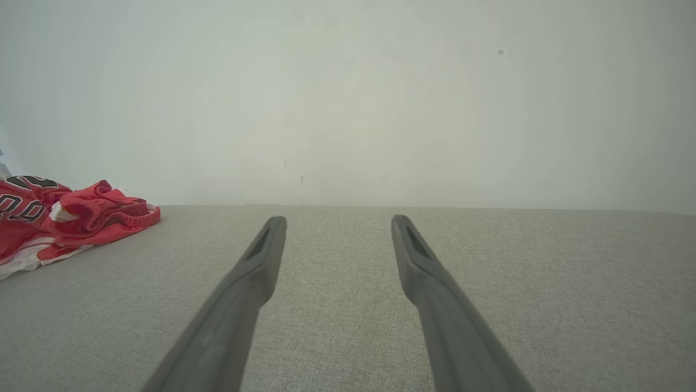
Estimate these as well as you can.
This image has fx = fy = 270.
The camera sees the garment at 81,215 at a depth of 37.3 centimetres.
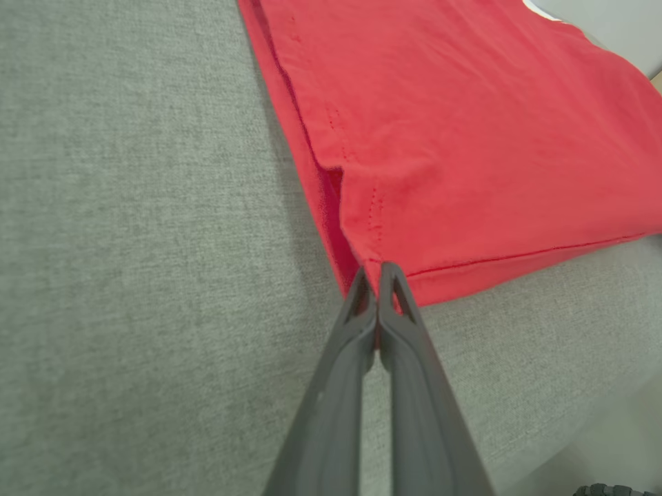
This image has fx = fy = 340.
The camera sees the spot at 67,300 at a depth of 9.5 centimetres.
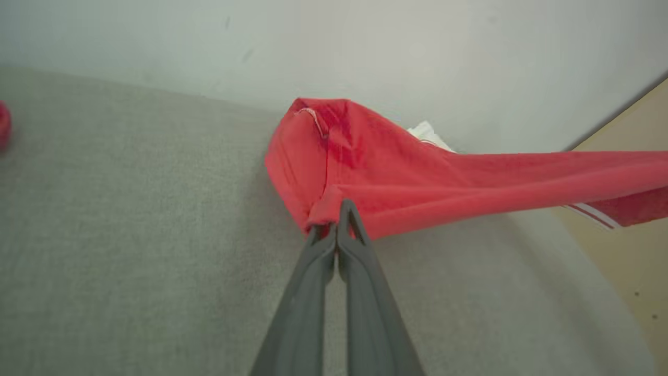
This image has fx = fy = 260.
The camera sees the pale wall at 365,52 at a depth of 40.7 centimetres.
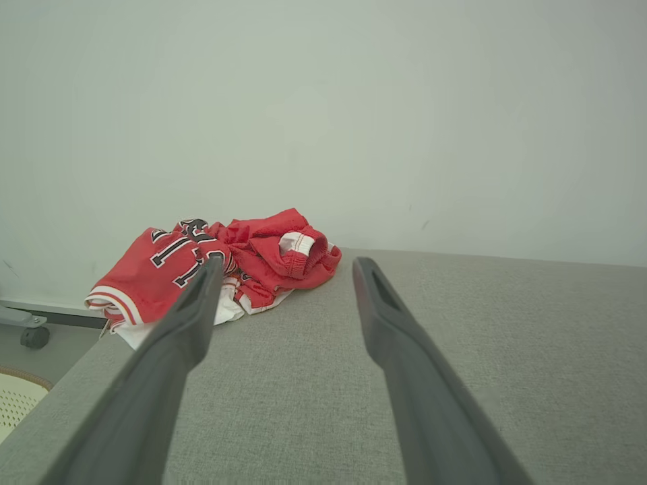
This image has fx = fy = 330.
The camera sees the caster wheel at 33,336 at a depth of 75.5 centimetres.
